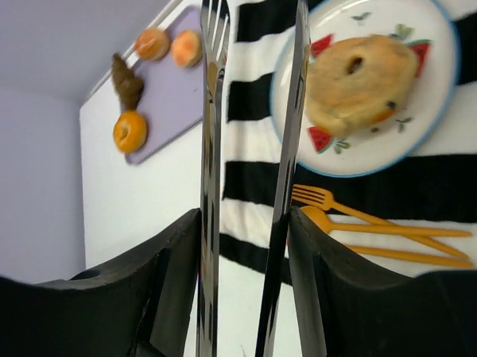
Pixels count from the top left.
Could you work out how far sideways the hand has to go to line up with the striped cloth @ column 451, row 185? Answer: 0.176 m right
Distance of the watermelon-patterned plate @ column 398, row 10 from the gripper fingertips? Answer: 0.270 m
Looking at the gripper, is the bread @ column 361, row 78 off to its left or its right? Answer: Right
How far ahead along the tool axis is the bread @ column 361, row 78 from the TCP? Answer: 0.171 m
